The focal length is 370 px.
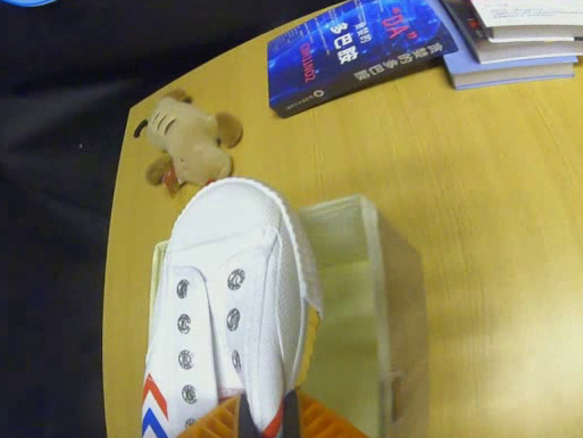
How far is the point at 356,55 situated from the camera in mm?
438

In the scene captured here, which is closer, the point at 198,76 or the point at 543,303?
the point at 543,303

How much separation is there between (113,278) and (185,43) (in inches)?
22.22

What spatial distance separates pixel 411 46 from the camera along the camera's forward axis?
392mm

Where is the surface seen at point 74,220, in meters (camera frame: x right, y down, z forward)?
(-0.630, -0.008, 0.958)

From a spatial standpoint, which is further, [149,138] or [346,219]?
[149,138]

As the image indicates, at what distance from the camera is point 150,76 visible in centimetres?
75.4

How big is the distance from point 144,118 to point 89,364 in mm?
781

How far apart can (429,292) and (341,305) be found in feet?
0.308

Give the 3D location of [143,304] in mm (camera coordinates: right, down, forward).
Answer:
(-245, 159, 568)

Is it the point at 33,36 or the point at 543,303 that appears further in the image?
the point at 33,36

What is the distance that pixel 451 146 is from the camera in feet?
1.291

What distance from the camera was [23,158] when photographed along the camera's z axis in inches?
33.09

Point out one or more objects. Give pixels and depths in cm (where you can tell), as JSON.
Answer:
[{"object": "clear storage box", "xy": [371, 315]}, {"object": "white canvas shoe", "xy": [228, 304], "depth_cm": 14.5}, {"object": "wooden table", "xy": [524, 281], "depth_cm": 30.8}, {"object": "small brown plush toy", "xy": [189, 141], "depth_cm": 53.7}, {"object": "blue book", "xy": [354, 44], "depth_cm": 44.7}]

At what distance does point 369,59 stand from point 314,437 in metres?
0.455

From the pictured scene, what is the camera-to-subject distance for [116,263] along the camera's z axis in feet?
2.116

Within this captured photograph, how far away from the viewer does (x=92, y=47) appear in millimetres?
627

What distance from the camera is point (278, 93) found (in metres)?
0.504
